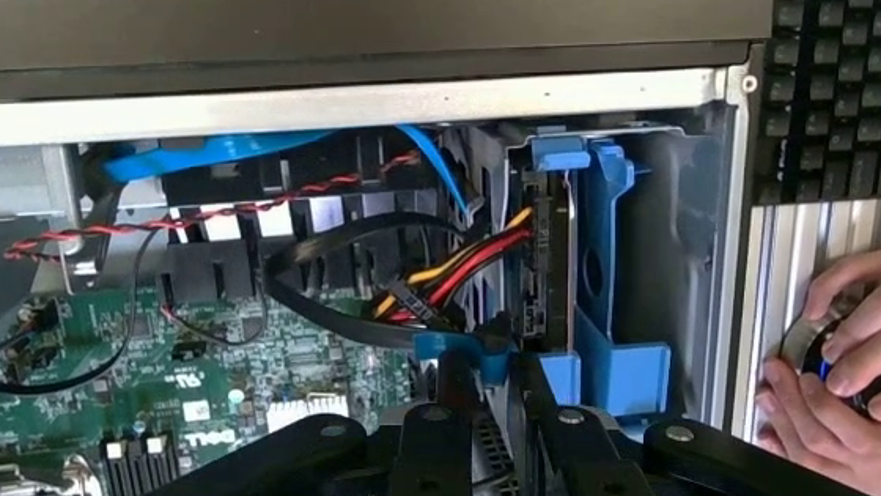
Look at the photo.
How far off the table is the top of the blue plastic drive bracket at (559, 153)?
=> Approx. 6.6 inches
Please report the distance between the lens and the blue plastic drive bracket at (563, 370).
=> Approx. 8.3 inches
